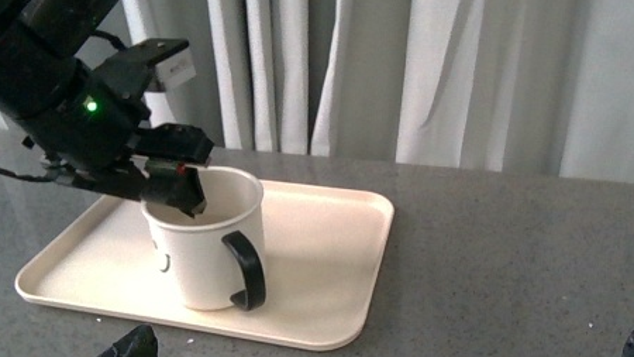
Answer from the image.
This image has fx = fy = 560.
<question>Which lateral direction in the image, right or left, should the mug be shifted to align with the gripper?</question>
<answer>right</answer>
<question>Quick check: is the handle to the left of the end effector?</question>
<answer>yes</answer>
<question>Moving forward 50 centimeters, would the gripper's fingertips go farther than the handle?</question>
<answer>yes</answer>
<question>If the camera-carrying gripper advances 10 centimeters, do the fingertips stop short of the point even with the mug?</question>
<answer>yes</answer>
